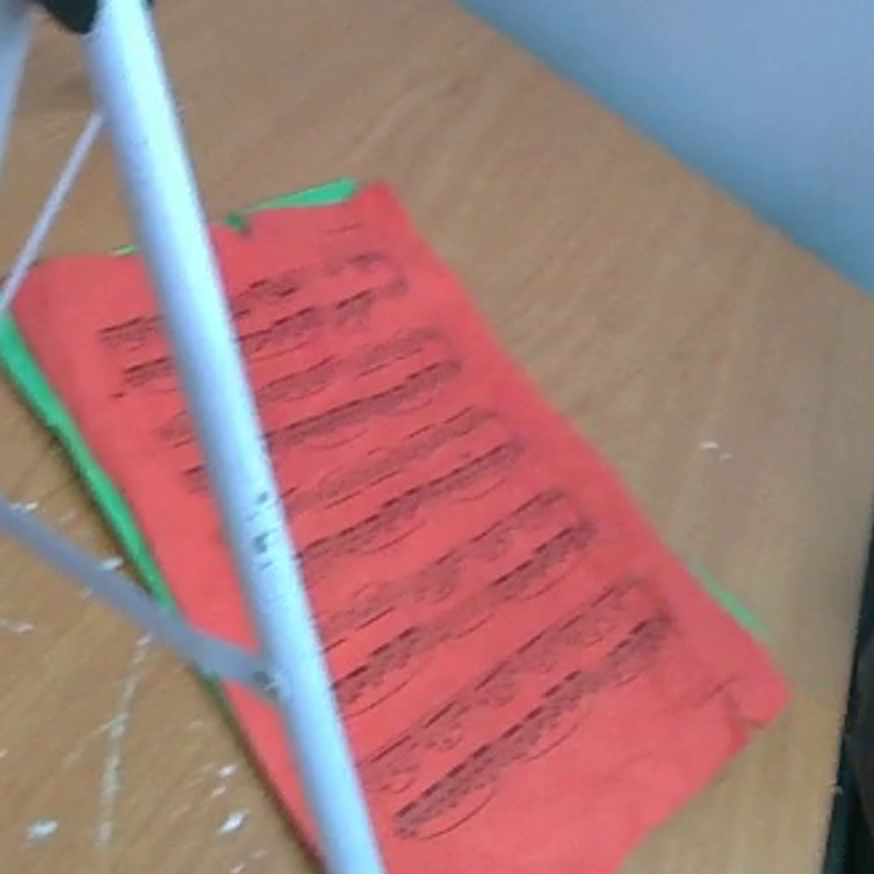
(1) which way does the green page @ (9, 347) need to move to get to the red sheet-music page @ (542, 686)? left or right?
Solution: right
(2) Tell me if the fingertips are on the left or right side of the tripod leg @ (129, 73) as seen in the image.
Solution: right
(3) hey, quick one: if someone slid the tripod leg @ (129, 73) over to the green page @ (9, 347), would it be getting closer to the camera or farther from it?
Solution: farther
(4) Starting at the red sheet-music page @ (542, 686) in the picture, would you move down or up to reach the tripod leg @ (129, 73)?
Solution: up
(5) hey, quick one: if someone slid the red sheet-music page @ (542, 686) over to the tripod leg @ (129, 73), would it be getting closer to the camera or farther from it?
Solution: closer
